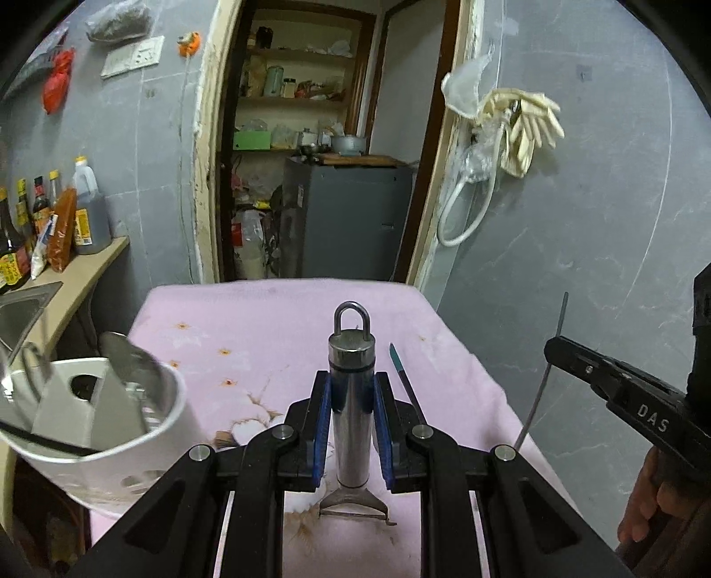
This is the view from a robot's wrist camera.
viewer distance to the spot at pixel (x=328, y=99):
1495 mm.
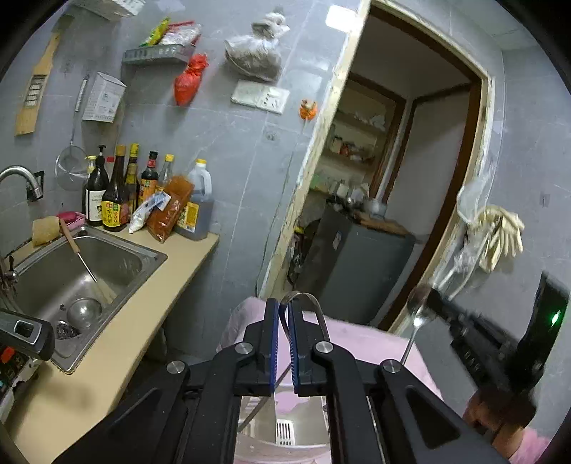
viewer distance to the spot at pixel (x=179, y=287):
450 mm.
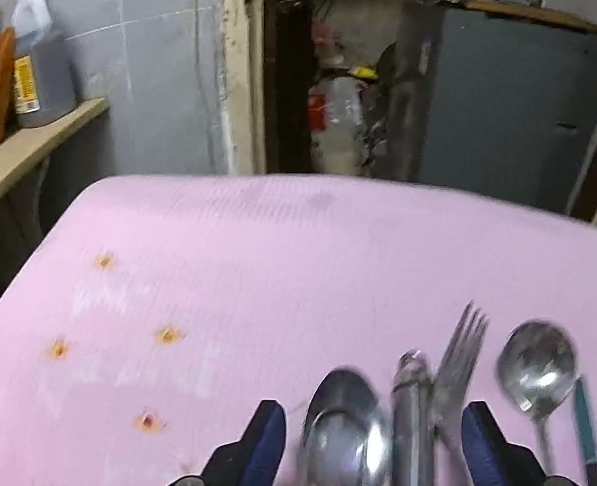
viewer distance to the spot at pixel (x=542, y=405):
147 mm.
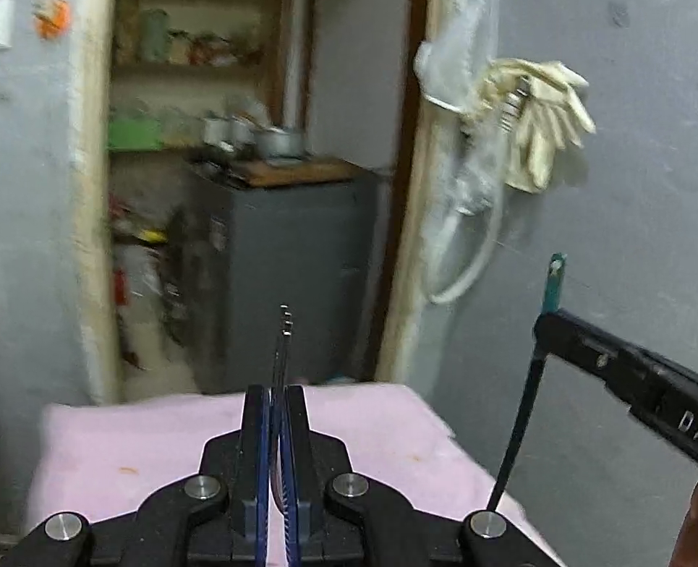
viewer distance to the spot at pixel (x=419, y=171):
979 mm.
